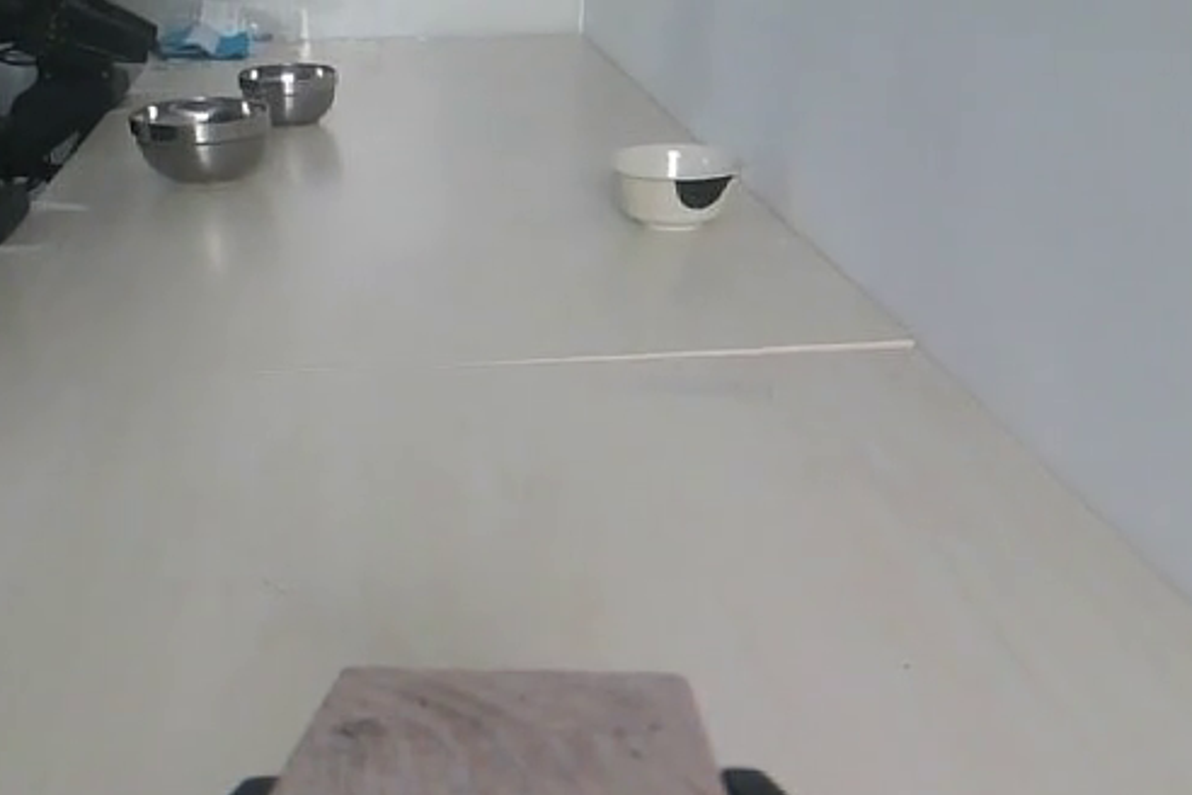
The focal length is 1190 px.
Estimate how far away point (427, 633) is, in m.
0.552
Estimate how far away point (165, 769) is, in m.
0.475
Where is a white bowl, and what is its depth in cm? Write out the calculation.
Location: (672, 187)
Edge pixels: (619, 187), (728, 187)
Apparent size = 728 - 619 = 109 px
Physical size ≈ 9.9 cm
Depth = focal length * physical size / apparent size = 1190 * 9.9 / 109 = 108.1 cm
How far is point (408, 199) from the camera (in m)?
1.190
